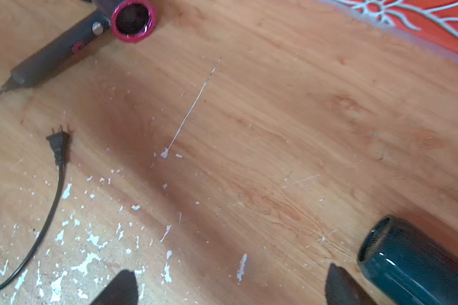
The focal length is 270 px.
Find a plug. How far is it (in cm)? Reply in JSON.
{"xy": [57, 139], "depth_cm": 39.5}
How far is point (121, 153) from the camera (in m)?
0.396
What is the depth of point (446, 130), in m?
0.381
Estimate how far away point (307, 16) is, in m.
0.478
